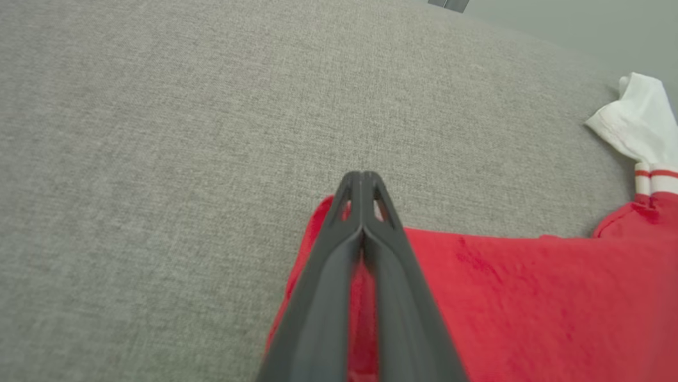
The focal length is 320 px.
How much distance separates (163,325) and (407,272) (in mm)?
79

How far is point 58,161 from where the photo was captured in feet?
0.394

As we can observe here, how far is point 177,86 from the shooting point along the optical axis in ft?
0.492

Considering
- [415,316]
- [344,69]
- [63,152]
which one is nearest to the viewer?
[415,316]

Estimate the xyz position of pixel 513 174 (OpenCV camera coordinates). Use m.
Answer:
(0.092, -0.009, 0.160)

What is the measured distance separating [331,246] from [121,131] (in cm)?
11.4

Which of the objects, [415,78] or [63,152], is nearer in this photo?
[63,152]

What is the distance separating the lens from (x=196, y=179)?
12.6 centimetres

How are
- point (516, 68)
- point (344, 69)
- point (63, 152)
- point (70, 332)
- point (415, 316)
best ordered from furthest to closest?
1. point (516, 68)
2. point (344, 69)
3. point (63, 152)
4. point (70, 332)
5. point (415, 316)

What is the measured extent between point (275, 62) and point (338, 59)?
3.8 cm

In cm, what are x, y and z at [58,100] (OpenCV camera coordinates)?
(-12.4, -3.9, 13.4)

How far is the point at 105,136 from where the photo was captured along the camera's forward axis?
0.423 feet

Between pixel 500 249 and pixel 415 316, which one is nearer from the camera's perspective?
pixel 415 316

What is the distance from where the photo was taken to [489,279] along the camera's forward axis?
4.61 inches

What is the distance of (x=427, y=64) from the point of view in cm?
20.1

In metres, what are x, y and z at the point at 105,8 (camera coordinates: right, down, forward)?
(-0.139, -0.108, 0.175)

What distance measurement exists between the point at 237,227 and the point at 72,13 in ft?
0.557

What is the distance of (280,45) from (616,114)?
8.66 inches

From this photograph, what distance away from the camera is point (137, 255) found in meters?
0.108

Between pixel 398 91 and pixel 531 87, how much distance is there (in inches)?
4.37

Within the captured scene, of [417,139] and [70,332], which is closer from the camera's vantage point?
[70,332]

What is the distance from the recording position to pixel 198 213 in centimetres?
12.0

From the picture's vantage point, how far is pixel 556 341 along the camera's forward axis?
0.346 ft
